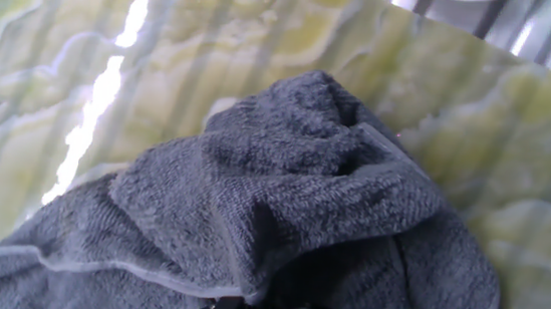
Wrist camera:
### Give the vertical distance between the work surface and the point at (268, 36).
It's 0.0 cm up.

